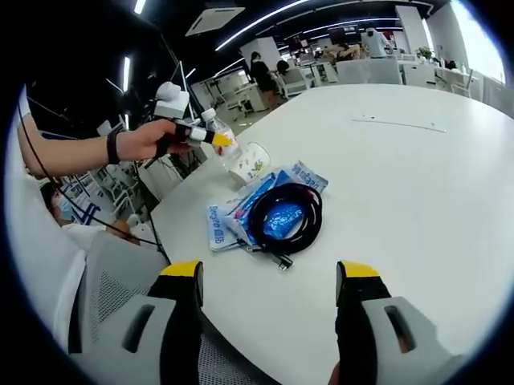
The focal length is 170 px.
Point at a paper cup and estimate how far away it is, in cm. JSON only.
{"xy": [254, 160], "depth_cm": 34.4}
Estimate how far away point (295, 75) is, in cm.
236.8
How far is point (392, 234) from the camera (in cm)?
16.4
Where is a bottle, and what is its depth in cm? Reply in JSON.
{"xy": [229, 154], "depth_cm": 38.5}
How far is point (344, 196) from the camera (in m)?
0.245
